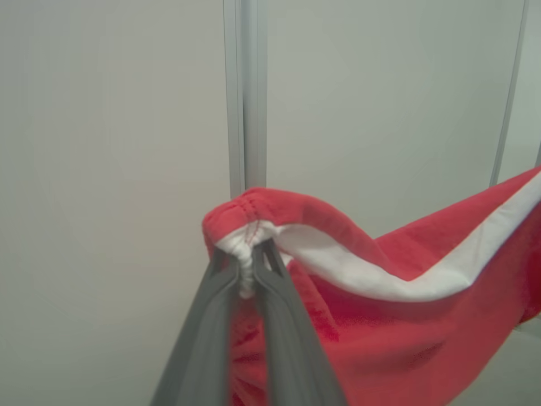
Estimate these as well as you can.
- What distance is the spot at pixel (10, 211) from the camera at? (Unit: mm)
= 273
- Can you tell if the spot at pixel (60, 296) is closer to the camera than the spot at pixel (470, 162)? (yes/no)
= Yes.
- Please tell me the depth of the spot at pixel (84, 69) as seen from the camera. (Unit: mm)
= 282
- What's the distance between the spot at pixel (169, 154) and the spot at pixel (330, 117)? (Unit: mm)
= 300
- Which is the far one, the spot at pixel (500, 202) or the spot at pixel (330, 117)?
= spot at pixel (330, 117)
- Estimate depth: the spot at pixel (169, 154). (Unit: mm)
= 364
